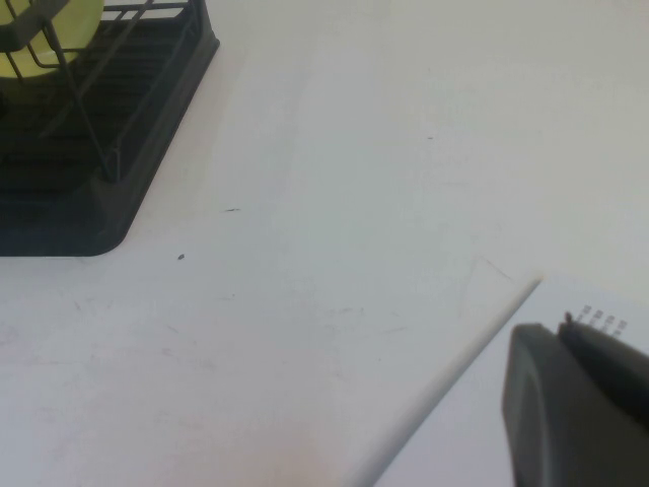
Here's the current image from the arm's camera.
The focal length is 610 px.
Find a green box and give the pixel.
Not in frame
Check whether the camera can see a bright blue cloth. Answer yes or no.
No
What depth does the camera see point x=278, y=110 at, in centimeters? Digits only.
45.9
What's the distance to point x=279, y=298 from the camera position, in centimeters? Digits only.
30.9
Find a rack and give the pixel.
x=101, y=203
